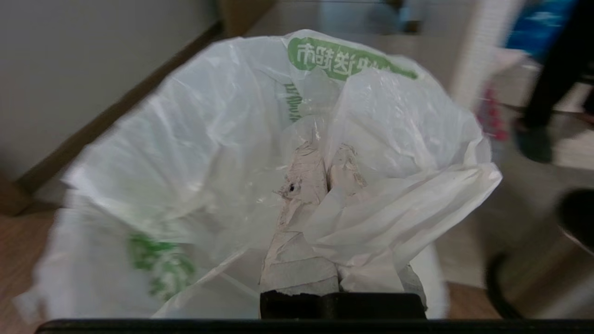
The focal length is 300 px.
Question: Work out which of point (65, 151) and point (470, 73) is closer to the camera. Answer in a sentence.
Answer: Point (470, 73) sits closer.

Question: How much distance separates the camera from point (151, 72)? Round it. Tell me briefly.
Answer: Somewhere near 1.6 m.

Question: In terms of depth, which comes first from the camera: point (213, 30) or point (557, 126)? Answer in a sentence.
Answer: Point (557, 126) is the nearer one.

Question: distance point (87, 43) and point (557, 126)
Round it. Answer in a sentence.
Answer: That's roughly 1.9 m.

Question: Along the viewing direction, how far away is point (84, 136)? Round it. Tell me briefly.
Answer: Roughly 1.3 m from the viewpoint.

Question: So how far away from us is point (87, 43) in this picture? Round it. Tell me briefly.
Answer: Roughly 1.2 m.

